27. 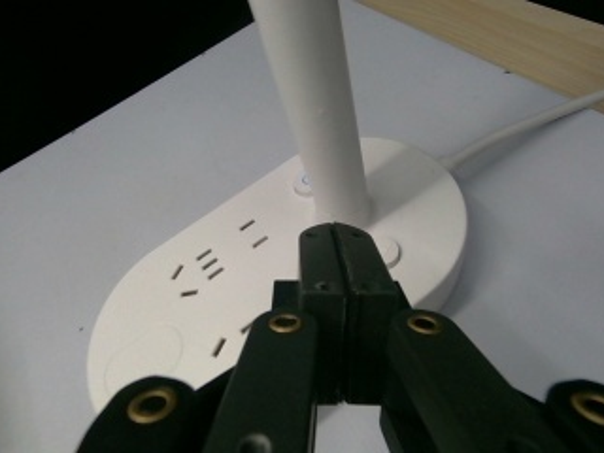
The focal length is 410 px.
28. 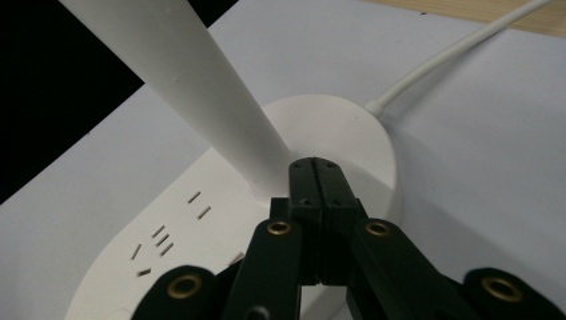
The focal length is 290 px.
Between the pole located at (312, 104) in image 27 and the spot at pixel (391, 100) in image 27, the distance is 6.3 inches.
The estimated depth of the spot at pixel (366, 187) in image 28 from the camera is 4.5 inches.
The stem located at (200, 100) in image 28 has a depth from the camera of 3.2 inches.
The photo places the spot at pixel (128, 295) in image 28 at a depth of 5.2 inches.
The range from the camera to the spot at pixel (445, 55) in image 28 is 6.3 inches.
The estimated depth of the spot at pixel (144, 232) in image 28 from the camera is 5.9 inches.
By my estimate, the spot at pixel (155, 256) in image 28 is 5.4 inches from the camera.
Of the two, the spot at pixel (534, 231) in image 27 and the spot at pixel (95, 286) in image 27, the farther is the spot at pixel (95, 286) in image 27.
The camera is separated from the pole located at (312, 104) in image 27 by 4.7 inches.
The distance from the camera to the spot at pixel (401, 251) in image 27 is 6.6 inches.
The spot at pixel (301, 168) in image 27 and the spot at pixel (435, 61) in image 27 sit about 5.5 inches from each other.
